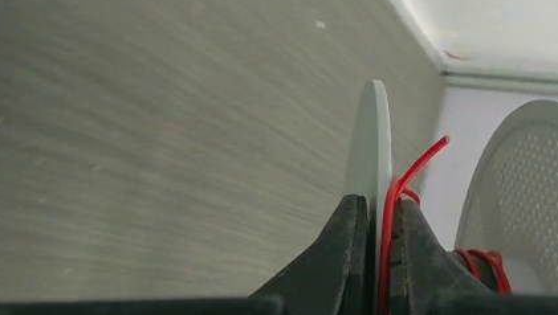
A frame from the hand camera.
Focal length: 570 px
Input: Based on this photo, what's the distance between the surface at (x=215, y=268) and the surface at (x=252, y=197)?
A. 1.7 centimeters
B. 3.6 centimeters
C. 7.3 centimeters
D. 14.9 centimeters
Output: C.
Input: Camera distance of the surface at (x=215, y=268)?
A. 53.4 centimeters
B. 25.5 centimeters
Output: A.
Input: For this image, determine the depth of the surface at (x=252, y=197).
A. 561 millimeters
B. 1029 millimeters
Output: A.
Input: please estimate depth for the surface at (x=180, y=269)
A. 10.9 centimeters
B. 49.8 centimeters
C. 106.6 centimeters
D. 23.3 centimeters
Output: B.
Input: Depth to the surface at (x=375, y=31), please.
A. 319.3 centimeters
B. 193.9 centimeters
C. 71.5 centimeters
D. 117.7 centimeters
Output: C.
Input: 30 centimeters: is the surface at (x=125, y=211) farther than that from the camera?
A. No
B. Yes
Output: B.
